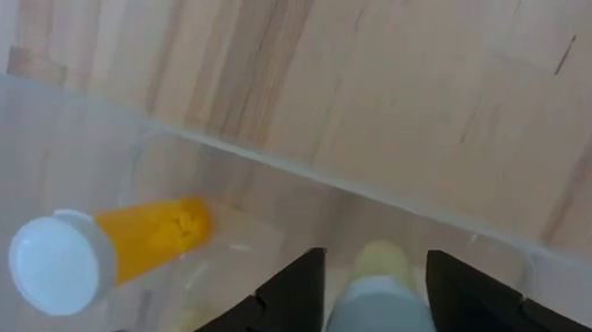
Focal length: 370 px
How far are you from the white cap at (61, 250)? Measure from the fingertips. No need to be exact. Roughly 3 inches
